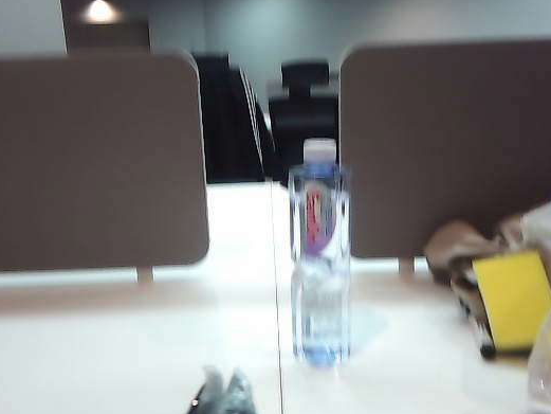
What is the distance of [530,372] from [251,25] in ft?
15.883

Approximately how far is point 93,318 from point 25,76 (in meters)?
0.332

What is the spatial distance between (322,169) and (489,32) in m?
4.636

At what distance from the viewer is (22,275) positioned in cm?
77.2

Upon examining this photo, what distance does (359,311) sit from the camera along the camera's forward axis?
2.026 feet

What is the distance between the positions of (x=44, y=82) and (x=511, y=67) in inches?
24.54

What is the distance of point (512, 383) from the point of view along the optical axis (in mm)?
464

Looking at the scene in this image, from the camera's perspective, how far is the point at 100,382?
0.483m

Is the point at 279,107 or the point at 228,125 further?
the point at 279,107

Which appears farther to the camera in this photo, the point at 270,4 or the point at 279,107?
the point at 270,4

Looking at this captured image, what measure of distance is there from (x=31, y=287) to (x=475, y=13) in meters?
4.669

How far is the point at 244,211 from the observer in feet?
3.669

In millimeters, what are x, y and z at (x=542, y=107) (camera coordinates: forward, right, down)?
(654, 360, -135)

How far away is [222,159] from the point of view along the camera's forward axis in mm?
2639

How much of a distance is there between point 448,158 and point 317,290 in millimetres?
324

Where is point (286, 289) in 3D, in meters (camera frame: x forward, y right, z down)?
(0.688, 0.015, 0.118)

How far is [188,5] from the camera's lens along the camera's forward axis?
189.98 inches

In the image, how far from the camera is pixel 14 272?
70.7 centimetres

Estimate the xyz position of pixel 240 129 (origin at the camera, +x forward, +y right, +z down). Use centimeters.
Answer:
(263.4, -19.2, -42.5)

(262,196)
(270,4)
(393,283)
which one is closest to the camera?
(393,283)

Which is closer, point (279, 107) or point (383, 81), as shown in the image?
point (383, 81)

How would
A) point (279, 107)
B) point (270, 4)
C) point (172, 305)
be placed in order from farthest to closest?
point (270, 4) > point (279, 107) > point (172, 305)

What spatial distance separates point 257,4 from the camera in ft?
15.640
